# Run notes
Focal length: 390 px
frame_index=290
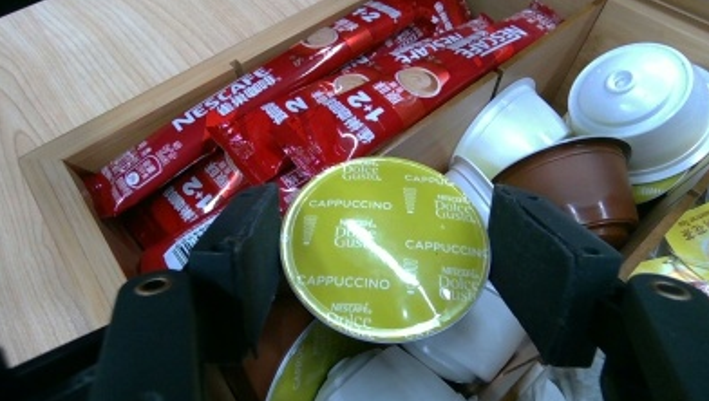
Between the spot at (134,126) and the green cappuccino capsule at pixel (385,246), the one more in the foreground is the green cappuccino capsule at pixel (385,246).
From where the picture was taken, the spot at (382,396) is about 0.107 m away.
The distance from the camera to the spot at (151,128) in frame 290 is 0.139 m.
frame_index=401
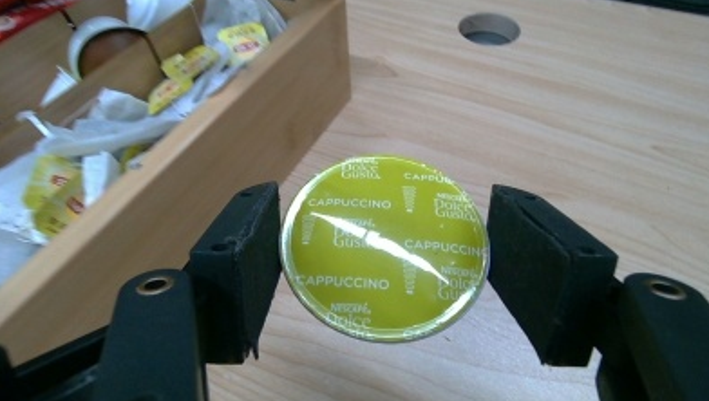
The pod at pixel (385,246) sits 0.086 m from the camera.
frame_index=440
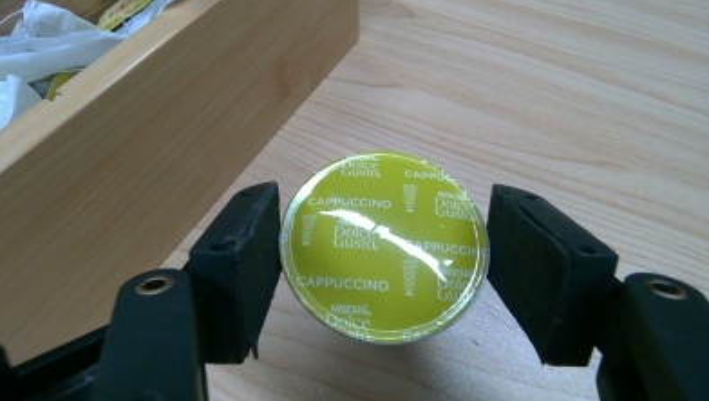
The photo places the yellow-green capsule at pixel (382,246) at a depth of 0.085 m.
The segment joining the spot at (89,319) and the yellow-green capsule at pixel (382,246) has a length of 0.114 m.
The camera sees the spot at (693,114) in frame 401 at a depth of 0.254 m.
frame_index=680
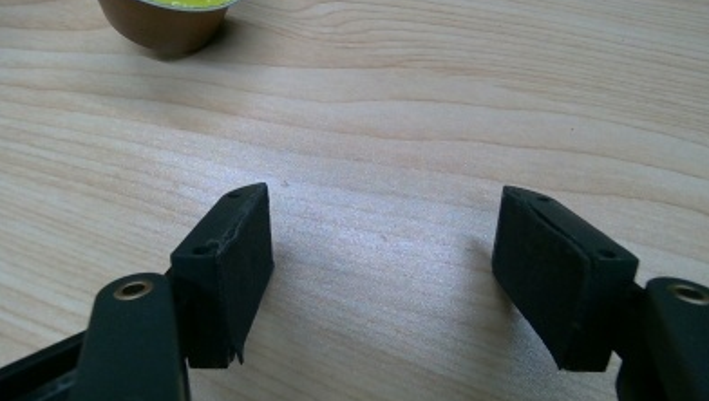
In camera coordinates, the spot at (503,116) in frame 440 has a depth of 0.196 m.
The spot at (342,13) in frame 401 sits 0.228 m from the camera.
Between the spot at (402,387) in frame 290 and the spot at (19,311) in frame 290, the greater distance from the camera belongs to the spot at (19,311) in frame 290.
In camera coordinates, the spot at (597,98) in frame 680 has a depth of 0.137 m.
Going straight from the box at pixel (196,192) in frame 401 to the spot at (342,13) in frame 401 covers 0.135 m.
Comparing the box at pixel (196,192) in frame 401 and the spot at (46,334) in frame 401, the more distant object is the box at pixel (196,192) in frame 401.
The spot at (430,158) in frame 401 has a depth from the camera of 0.244 m.
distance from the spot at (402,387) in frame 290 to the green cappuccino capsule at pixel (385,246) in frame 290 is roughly 0.050 m
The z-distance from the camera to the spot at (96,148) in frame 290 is 0.132 m.
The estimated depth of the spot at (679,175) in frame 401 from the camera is 0.226 m.
